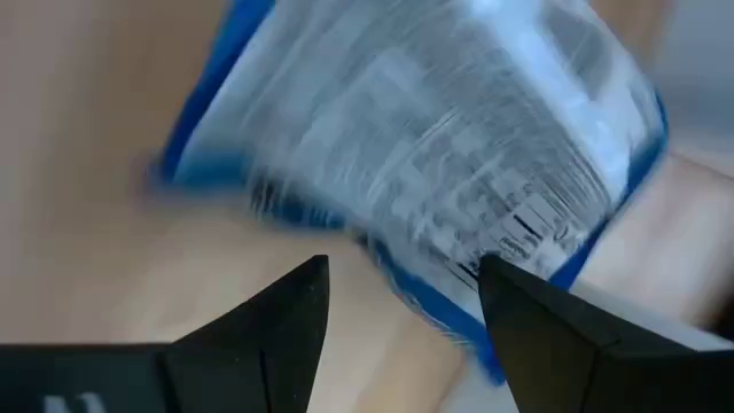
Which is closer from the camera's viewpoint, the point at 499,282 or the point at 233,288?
the point at 499,282

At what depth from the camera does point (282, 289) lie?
80mm

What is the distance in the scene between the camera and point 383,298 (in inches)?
5.48

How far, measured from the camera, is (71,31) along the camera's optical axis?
0.276ft

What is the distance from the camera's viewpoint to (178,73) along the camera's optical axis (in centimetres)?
9.4

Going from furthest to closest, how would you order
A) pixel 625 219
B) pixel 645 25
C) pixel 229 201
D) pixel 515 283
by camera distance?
pixel 625 219 → pixel 645 25 → pixel 229 201 → pixel 515 283

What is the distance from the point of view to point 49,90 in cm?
8.6

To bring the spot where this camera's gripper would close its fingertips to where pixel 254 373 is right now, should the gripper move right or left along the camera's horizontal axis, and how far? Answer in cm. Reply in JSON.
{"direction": "left", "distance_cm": 2.8}

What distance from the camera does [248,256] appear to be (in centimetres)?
11.5

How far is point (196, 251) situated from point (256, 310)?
4.9cm

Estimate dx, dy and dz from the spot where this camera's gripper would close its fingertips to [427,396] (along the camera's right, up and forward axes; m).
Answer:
(0.015, -0.065, 0.054)

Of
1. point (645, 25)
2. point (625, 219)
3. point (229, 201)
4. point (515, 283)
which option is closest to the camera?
point (515, 283)

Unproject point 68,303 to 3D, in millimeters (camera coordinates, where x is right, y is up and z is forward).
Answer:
(-83, -26, 100)

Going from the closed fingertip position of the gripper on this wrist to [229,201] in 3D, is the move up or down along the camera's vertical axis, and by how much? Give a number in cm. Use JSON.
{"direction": "up", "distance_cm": 2.0}

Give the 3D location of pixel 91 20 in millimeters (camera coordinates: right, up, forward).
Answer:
(-65, 44, 85)

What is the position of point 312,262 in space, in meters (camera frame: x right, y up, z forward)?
(-0.015, -0.014, 0.098)

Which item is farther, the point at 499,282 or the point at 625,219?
the point at 625,219

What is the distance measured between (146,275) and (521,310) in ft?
0.33

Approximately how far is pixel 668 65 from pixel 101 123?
0.21 metres

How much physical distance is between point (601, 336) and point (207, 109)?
101mm

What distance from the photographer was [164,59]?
0.303 feet

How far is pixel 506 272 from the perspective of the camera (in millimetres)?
90

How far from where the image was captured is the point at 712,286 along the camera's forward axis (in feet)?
0.75

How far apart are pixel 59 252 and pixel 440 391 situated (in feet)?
0.49

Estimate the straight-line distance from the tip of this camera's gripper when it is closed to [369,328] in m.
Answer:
0.04

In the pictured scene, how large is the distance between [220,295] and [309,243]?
32 millimetres
